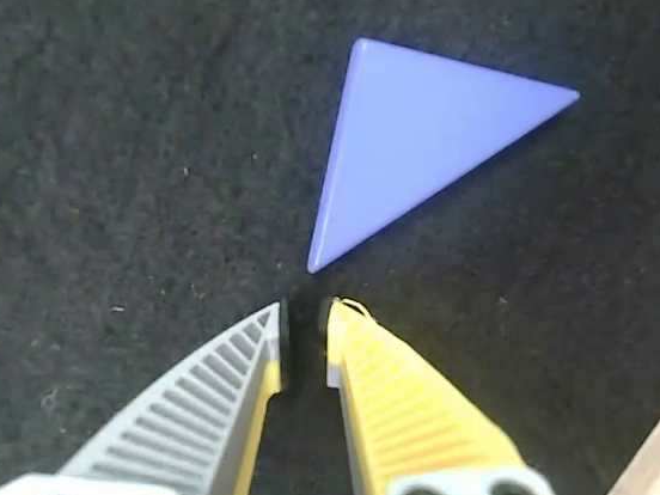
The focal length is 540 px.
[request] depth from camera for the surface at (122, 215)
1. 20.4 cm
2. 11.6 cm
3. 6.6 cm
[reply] 2. 11.6 cm
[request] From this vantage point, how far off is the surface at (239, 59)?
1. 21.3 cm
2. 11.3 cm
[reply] 2. 11.3 cm
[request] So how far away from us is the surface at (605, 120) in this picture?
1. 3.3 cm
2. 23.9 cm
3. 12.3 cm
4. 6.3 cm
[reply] 3. 12.3 cm
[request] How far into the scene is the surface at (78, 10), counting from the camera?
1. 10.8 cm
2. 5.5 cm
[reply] 1. 10.8 cm
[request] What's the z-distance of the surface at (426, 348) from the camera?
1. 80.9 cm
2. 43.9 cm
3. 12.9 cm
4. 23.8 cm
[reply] 3. 12.9 cm
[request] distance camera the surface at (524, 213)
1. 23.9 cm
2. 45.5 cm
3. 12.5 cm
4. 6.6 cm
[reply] 3. 12.5 cm
